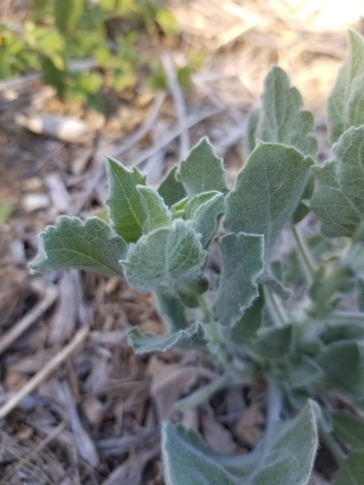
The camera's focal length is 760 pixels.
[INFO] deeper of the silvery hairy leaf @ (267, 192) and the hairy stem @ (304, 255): The hairy stem
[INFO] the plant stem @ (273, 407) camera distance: 35.7 centimetres
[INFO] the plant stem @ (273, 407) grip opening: 0.6 centimetres
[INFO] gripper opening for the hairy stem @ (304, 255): 0.5 centimetres
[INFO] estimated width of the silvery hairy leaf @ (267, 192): 2.5 centimetres
